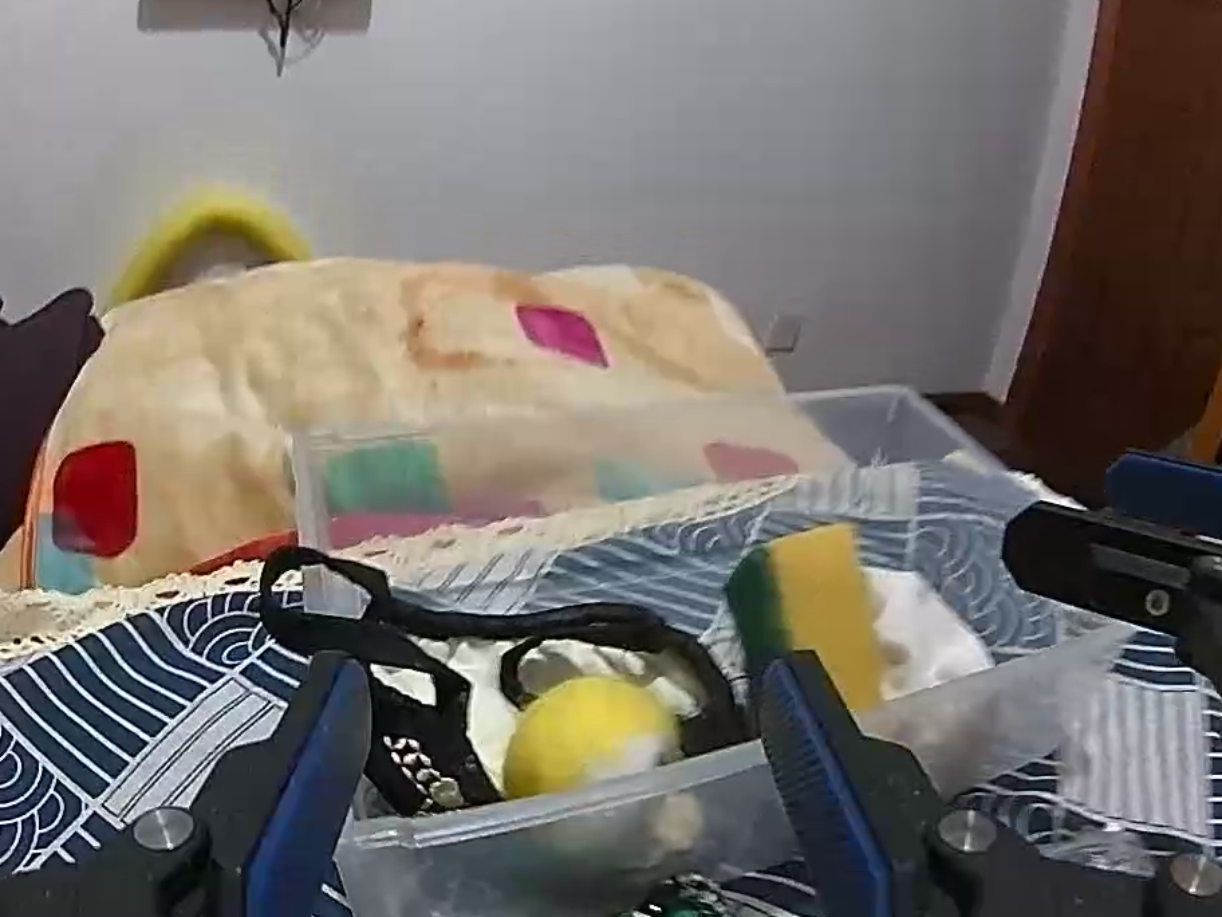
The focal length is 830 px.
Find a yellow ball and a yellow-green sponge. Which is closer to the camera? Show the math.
Yellow ball: at (594, 728), depth ≈ 19.2 cm
Yellow-green sponge: at (795, 589), depth ≈ 21.6 cm
Comparison: 19.2 < 21.6
Answer: yellow ball
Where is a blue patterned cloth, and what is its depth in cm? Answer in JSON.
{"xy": [35, 758], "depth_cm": 22.5}
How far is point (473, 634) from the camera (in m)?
0.264
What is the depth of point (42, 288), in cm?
128.5
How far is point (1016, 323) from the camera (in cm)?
222.7
